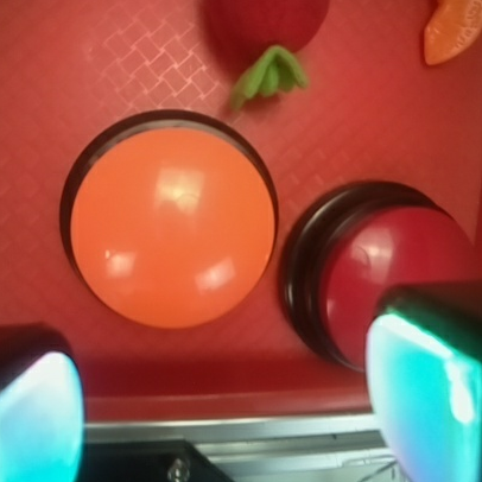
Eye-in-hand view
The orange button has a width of 7.1 cm.
